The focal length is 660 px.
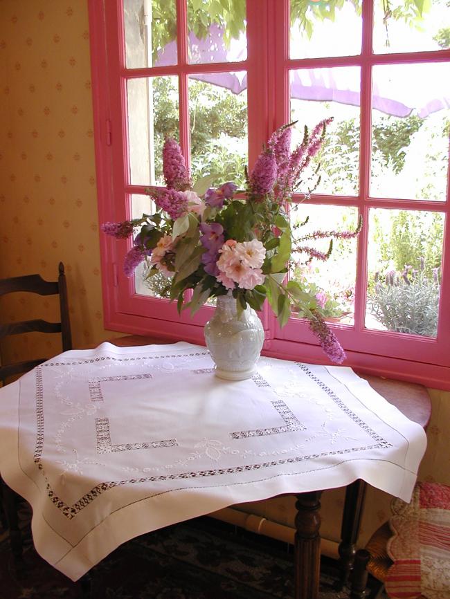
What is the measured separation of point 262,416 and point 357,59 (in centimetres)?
108

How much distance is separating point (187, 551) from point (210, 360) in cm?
76

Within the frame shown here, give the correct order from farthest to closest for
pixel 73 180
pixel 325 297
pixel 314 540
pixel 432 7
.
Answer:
pixel 73 180 > pixel 325 297 > pixel 432 7 > pixel 314 540

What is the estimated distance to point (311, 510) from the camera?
4.97 feet

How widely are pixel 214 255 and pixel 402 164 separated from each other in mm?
674

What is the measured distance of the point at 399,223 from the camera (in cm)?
199

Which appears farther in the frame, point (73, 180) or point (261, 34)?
point (73, 180)

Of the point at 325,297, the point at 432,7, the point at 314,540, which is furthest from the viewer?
the point at 325,297

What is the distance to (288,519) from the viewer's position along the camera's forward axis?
93.8 inches

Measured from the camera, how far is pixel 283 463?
4.96ft

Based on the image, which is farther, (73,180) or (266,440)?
(73,180)

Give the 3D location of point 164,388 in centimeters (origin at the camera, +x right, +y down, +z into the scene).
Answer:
(-18, 26, 191)

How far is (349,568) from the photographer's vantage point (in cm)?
207

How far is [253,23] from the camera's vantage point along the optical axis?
2074 millimetres

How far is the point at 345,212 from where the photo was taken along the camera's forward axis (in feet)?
6.77

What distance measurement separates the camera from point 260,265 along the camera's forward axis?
1.66 metres

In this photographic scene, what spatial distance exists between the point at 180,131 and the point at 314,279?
0.70m

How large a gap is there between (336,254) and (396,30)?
68cm

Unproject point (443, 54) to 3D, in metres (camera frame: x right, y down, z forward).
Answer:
(0.60, -0.68, 1.82)

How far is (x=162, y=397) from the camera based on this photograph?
1848 millimetres

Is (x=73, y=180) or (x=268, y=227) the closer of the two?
(x=268, y=227)

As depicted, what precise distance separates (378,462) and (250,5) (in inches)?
56.5

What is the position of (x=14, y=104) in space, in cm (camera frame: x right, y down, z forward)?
(-88, -81, 273)
